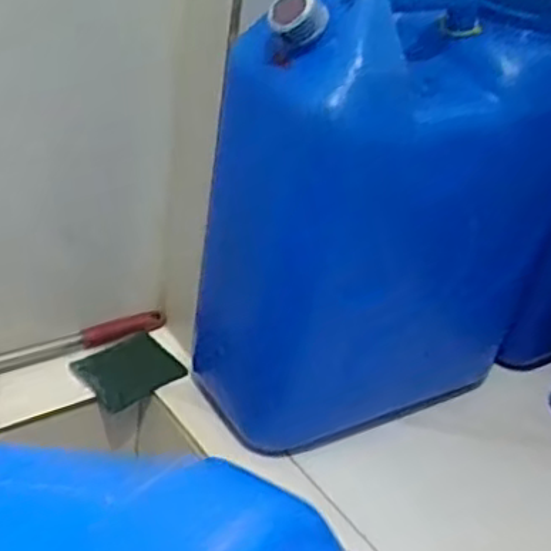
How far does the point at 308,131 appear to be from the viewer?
0.63 metres

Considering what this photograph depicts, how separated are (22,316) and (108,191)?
0.528 ft

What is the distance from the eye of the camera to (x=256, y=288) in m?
0.71

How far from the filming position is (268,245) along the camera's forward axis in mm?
687

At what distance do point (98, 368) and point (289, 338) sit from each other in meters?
0.24

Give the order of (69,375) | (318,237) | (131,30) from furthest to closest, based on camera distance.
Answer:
(69,375)
(131,30)
(318,237)

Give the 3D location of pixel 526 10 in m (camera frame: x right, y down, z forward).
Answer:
(0.195, -0.207, 0.688)

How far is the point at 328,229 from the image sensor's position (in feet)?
2.13

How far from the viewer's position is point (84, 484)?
0.871 ft

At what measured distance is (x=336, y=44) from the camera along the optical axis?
59.8 centimetres

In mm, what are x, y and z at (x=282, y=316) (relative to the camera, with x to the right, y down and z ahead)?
(6, 36, 698)

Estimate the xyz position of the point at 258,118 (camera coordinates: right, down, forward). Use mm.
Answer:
(-15, -122, 658)

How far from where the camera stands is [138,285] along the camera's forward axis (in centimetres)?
88.4

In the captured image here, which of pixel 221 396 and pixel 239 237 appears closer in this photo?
pixel 239 237

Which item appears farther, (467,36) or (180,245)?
(180,245)

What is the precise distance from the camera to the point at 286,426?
29.32 inches

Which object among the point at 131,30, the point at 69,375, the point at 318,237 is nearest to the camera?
the point at 318,237

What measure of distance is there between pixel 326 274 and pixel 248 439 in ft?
0.69

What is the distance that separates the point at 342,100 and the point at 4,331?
443 mm

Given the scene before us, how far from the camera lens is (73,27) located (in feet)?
2.46

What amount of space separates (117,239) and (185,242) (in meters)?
0.08

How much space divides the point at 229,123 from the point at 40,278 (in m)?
0.28
